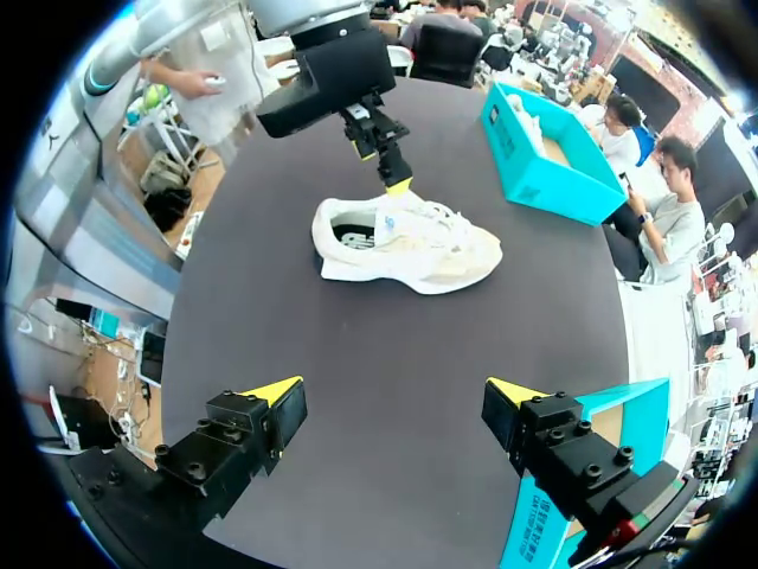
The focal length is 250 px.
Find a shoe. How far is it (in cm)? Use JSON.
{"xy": [409, 240], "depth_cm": 29.9}
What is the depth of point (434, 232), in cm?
31.2
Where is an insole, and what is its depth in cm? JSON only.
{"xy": [353, 236], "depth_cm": 36.0}
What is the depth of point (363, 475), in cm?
28.5
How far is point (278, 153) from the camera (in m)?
0.47
